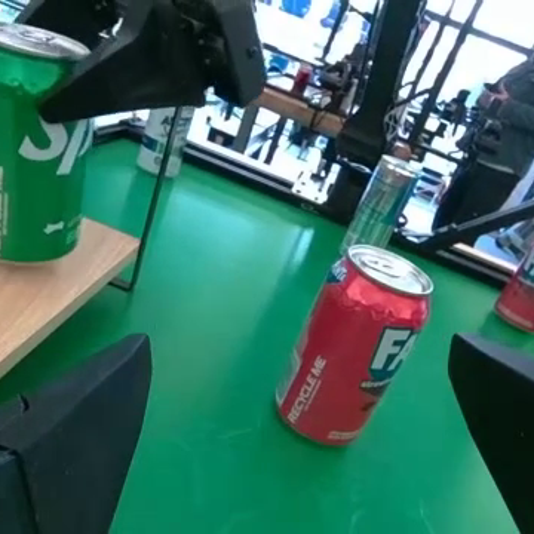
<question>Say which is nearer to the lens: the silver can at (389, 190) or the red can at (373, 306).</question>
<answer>The red can</answer>
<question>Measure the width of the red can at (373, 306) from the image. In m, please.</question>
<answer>0.06 m</answer>
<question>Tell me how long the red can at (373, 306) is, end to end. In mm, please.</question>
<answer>135 mm</answer>
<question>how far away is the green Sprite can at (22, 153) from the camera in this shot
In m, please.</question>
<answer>0.25 m</answer>
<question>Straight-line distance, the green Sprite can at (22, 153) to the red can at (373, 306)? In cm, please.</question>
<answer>21 cm</answer>
